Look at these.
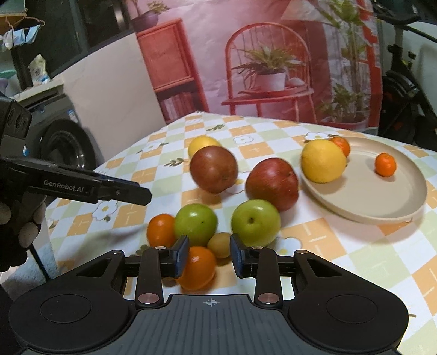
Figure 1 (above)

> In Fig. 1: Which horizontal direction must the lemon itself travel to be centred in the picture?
Left.
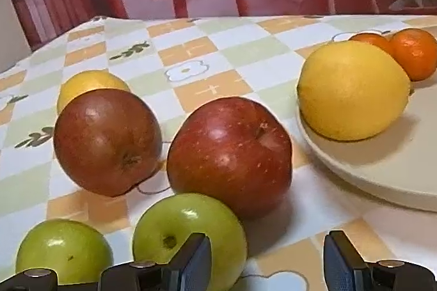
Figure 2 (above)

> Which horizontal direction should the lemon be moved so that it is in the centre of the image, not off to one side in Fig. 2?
Left.
